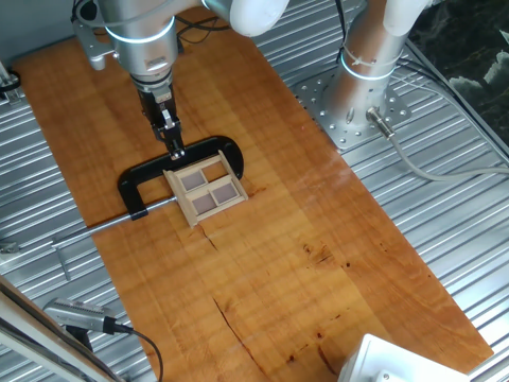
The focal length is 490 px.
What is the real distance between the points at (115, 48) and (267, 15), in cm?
23.4
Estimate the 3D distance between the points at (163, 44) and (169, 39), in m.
0.012
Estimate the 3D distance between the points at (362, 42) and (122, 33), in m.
0.541
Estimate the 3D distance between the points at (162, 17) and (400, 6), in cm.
46.2
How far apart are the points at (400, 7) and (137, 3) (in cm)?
50.7
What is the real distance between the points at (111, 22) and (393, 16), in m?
0.532
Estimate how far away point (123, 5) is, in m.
0.627
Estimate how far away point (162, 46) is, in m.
0.710
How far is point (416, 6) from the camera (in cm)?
91.7
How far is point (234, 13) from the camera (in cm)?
62.5
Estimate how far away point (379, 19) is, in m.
0.944
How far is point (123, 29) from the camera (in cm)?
66.4
